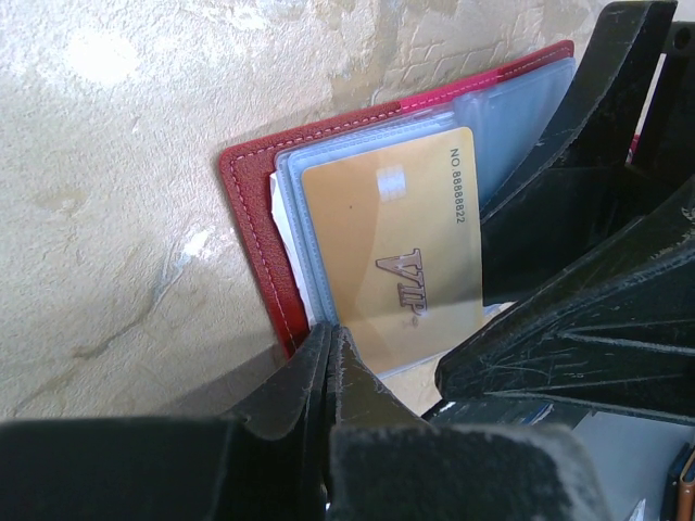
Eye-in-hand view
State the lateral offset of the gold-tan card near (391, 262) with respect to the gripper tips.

Roughly 2 centimeters right.

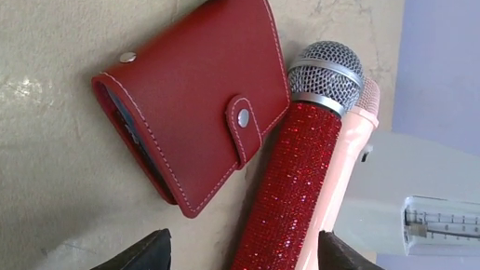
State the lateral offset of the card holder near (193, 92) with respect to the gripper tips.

Roughly 2 centimeters left.

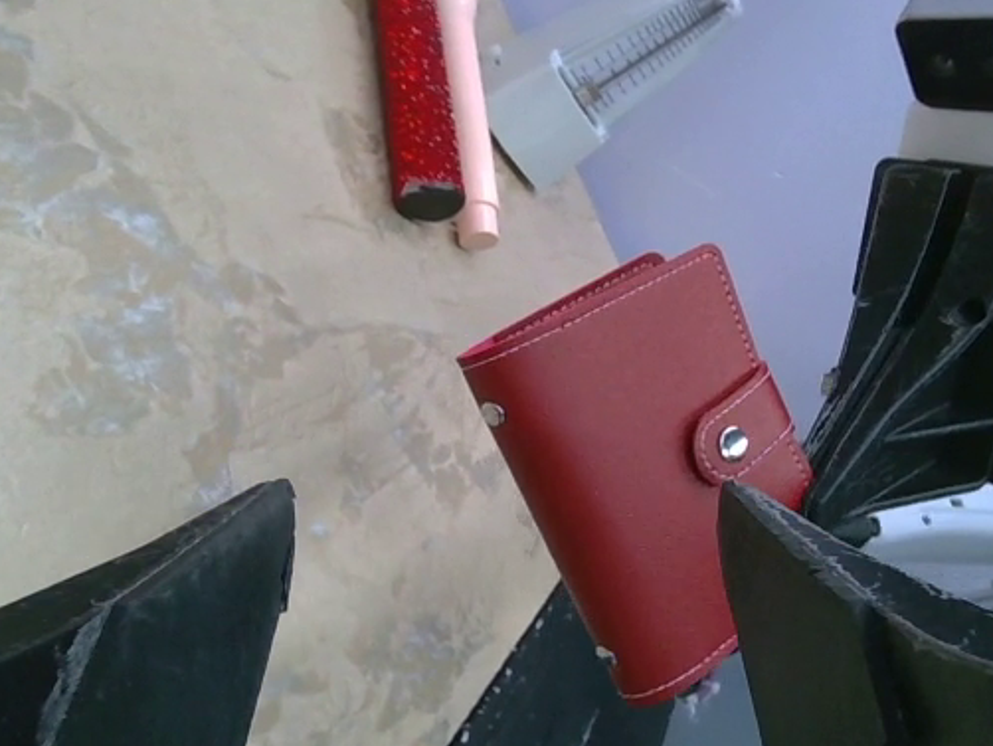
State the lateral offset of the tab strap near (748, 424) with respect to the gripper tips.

Roughly 7 centimeters right.

